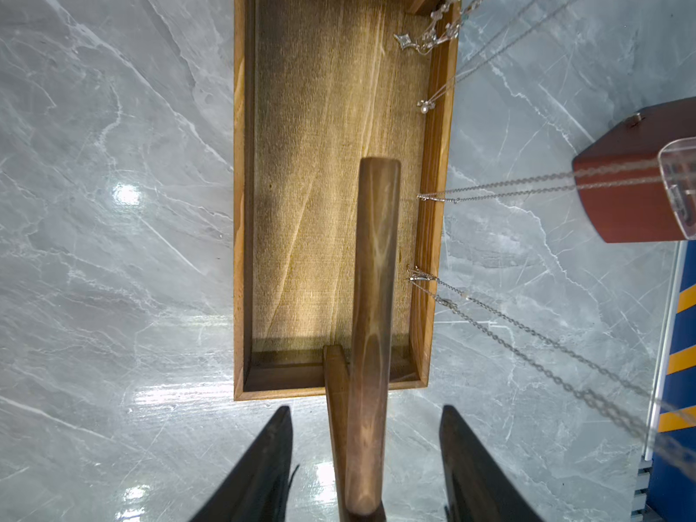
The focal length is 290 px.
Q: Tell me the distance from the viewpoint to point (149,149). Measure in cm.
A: Approx. 22.1 cm
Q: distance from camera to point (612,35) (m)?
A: Approx. 0.254 m
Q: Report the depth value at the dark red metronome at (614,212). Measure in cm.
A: Approx. 24.7 cm
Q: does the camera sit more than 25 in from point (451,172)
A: No
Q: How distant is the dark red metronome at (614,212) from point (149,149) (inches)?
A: Approx. 15.2 in
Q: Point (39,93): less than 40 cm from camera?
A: Yes
